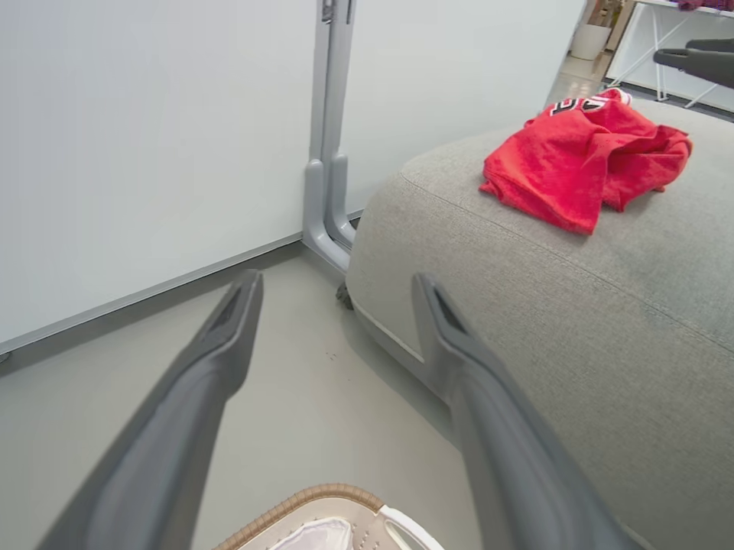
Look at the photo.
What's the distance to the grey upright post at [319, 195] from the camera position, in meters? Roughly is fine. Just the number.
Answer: 0.75
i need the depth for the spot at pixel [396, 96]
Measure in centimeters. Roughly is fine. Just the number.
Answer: 78
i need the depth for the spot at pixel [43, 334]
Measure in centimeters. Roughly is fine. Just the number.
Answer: 49
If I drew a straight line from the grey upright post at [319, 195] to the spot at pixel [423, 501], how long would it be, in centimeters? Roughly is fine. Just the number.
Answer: 55
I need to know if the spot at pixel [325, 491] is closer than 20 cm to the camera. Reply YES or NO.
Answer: NO
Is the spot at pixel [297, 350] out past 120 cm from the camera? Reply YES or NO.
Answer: NO
